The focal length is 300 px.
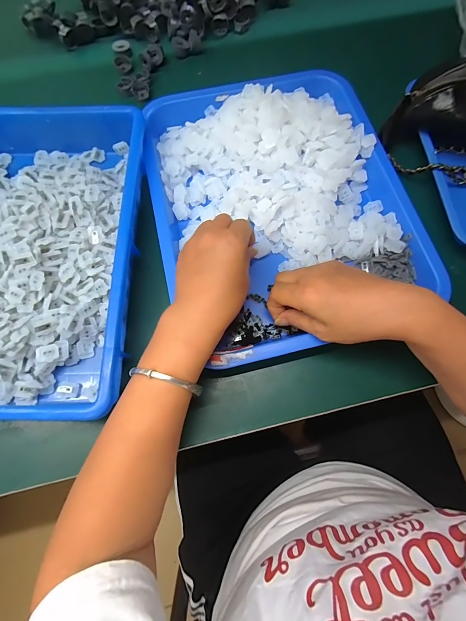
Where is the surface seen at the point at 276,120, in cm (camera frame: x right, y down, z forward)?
(5.6, -24.3, 38.6)

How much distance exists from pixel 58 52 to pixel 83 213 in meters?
0.381

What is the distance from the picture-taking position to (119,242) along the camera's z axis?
0.316 m

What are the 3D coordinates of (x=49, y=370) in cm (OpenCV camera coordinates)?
(-19.6, 6.3, 32.1)

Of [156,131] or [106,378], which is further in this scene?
[156,131]

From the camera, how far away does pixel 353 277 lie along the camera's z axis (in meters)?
0.272

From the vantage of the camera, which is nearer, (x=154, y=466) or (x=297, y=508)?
(x=154, y=466)

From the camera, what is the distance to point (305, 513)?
1.195 ft

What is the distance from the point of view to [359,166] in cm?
39.7

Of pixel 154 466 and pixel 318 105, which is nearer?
pixel 154 466

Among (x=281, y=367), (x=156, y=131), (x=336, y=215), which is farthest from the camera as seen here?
(x=156, y=131)

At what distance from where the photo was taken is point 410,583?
0.727 feet

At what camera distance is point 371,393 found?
32.2 cm

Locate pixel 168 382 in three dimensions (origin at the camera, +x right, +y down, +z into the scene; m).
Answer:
(-0.054, 0.060, 0.252)

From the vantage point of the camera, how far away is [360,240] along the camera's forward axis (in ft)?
1.205

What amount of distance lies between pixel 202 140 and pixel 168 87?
0.510ft

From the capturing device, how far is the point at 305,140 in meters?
0.395

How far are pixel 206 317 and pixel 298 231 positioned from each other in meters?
0.174

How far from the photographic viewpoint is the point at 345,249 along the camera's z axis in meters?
0.363

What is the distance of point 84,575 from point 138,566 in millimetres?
40

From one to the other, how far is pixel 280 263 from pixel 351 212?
0.374 ft

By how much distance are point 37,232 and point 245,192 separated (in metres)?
0.248

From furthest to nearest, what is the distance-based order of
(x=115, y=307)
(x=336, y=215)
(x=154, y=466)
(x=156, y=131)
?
(x=156, y=131)
(x=336, y=215)
(x=115, y=307)
(x=154, y=466)
